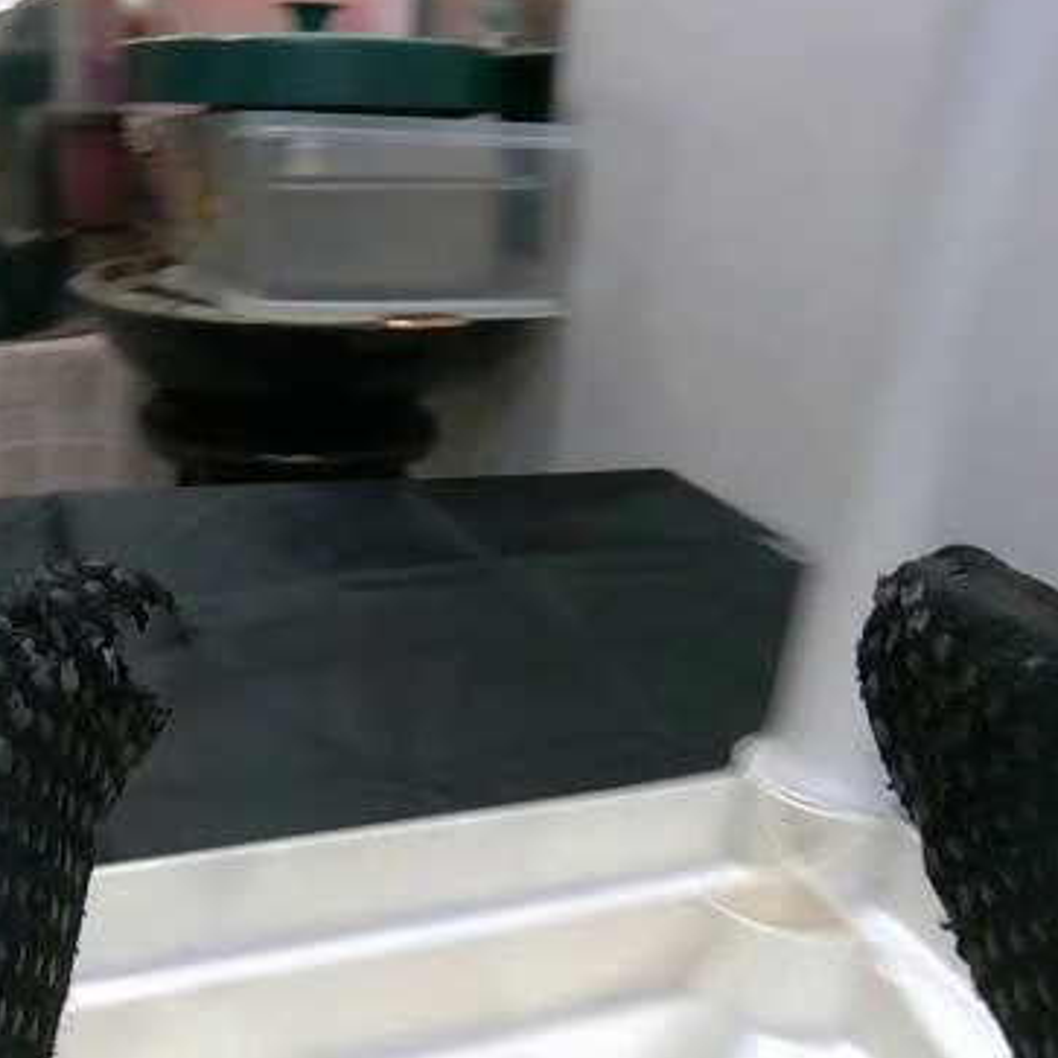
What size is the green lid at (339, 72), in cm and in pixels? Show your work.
Actual size ≈ 30.2 cm
Endpoints: (126, 66), (496, 78)
Size in the image = √((496 − 126)² + (78 − 66)²) = 370 px
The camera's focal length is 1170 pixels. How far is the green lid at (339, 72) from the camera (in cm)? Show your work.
Depth = focal length × actual size ÷ size in the image = 1170 × 30.2 ÷ 370 = 95.5 cm
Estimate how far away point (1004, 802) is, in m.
0.079
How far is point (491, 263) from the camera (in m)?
0.973
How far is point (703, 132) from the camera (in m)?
0.822
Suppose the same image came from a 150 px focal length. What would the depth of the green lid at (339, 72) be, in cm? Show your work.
Depth = focal length × actual size ÷ size in the image = 150 × 30.2 ÷ 370 = 12.2 cm
